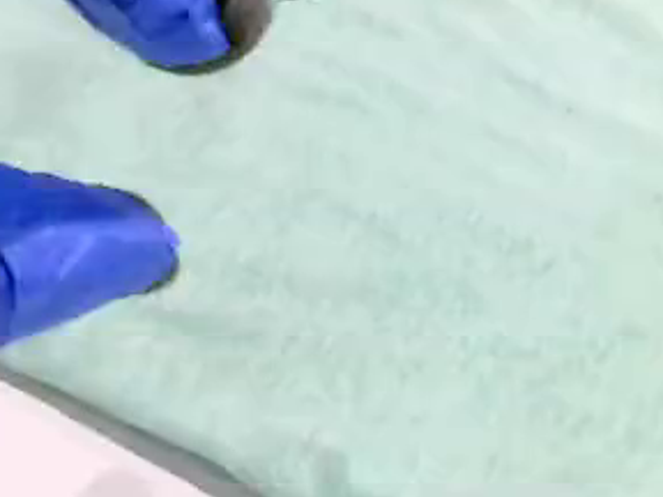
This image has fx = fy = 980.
Q1. Of the two, point [346, 445] and point [291, 212], which is closest to the camera?
A1. point [346, 445]

Q2. is point [109, 390] nearer to camera compared to point [235, 201]
A2. yep

Q3. What is the direct line distance between point [109, 390] and point [397, 463]? Round it.
A3. 0.04 m

Q4. Taking point [397, 463] as the reference, how far behind it is point [387, 26] in depth? Round it.
A4. 0.12 m

